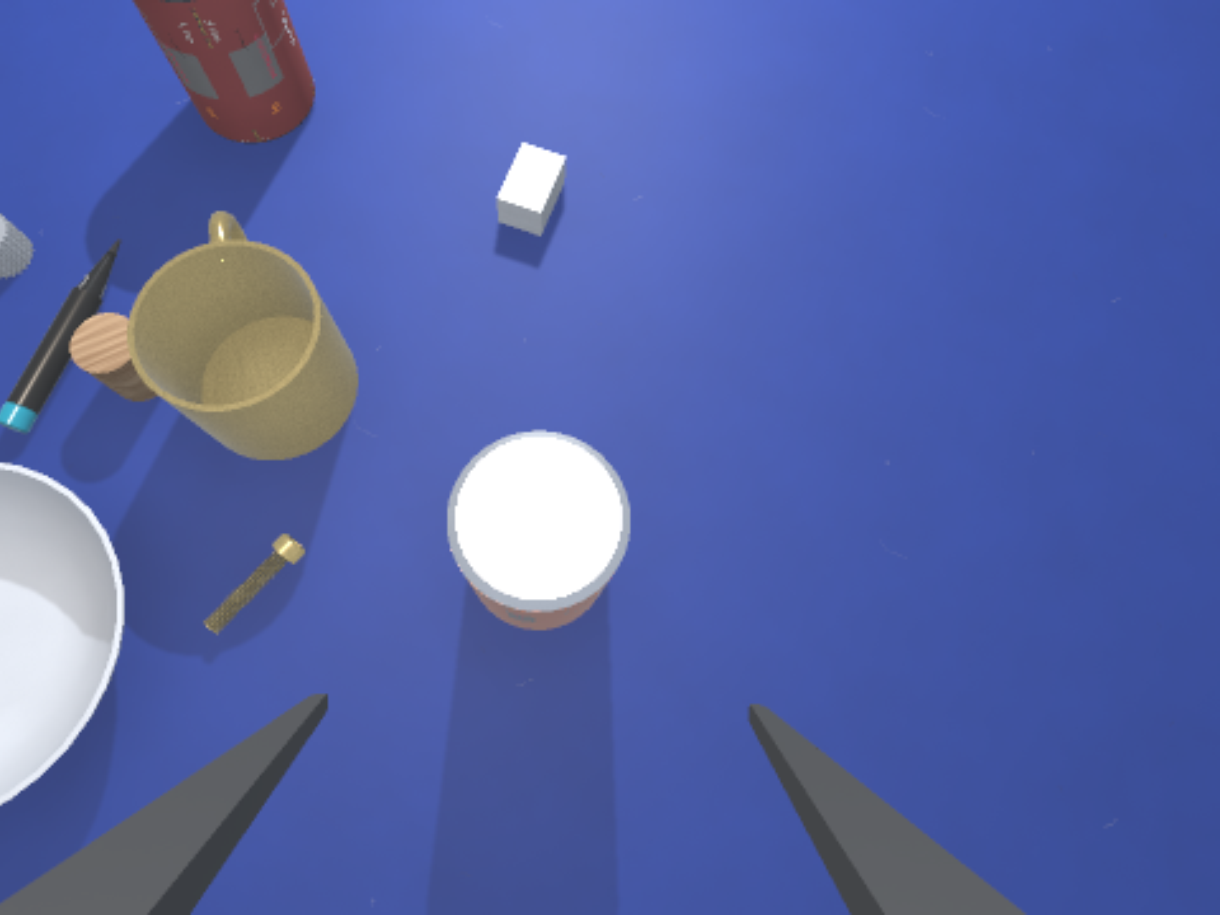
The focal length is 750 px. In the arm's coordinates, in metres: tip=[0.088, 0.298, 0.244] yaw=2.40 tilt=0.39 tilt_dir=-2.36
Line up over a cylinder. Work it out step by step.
Cylinder: at (108, 357)
Where the gripper would land: (537, 693)
Error right in the image ≈ -0.226 m
Error up in the image ≈ 0.161 m
Image right, in the arm's axes = (cos(yaw), sin(yaw)) = (cos(2.40), sin(2.40)) = (-0.737, 0.675)
Image up, in the arm's axes = (-sin(yaw), cos(yaw)) = (-0.675, -0.737)
Move = error right × image right + error up × image up = -0.226 × (-0.737, 0.675) + 0.161 × (-0.675, -0.737) = (0.058, -0.271) m
Goal = tip + move = (0.088, 0.298) + (0.058, -0.271) = (0.146, 0.027) m
Length of the move = √(0.058² + (-0.271)²) = 0.277 m
Lined up before moving (within 0.02 m)? 0.277 ≥ 0.02, so no
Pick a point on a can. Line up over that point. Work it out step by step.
Can: at (537, 527)
Where the gripper would land: (537, 693)
Error right in the image ≈ -0.002 m
Error up in the image ≈ 0.065 m
Image right, in the arm's axes = (cos(yaw), sin(yaw)) = (cos(2.40), sin(2.40)) = (-0.737, 0.675)
Image up, in the arm's axes = (-sin(yaw), cos(yaw)) = (-0.675, -0.737)
Move = error right × image right + error up × image up = -0.002 × (-0.737, 0.675) + 0.065 × (-0.675, -0.737) = (-0.042, -0.049) m
Goal = tip + move = (0.088, 0.298) + (-0.042, -0.049) = (0.046, 0.249) m
Length of the move = √((-0.042)² + (-0.049)²) = 0.065 m
Lined up before moving (within 0.02 m)? 0.065 ≥ 0.02, so no
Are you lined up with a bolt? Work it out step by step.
Bolt: at (255, 580)
Where the gripper would land: (537, 693)
Error right in the image ≈ -0.146 m
Error up in the image ≈ 0.052 m
Image right, in the arm's axes = (cos(yaw), sin(yaw)) = (cos(2.40), sin(2.40)) = (-0.737, 0.675)
Image up, in the arm's axes = (-sin(yaw), cos(yaw)) = (-0.675, -0.737)
Move = error right × image right + error up × image up = -0.146 × (-0.737, 0.675) + 0.052 × (-0.675, -0.737) = (0.073, -0.137) m
Goal = tip + move = (0.088, 0.298) + (0.073, -0.137) = (0.161, 0.161) m
Length of the move = √(0.073² + (-0.137)²) = 0.155 m
Lined up (within 0.02 m)? 0.155 ≥ 0.02, so no
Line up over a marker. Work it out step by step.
Marker: at (54, 349)
Where the gripper would land: (537, 693)
Error right in the image ≈ -0.273 m
Error up in the image ≈ 0.176 m
Image right, in the arm's axes = (cos(yaw), sin(yaw)) = (cos(2.40), sin(2.40)) = (-0.737, 0.675)
Image up, in the arm's axes = (-sin(yaw), cos(yaw)) = (-0.675, -0.737)
Move = error right × image right + error up × image up = -0.273 × (-0.737, 0.675) + 0.176 × (-0.675, -0.737) = (0.082, -0.314) m
Goal = tip + move = (0.088, 0.298) + (0.082, -0.314) = (0.170, -0.016) m
Length of the move = √(0.082² + (-0.314)²) = 0.325 m
Lined up before moving (within 0.02 m)? 0.325 ≥ 0.02, so no
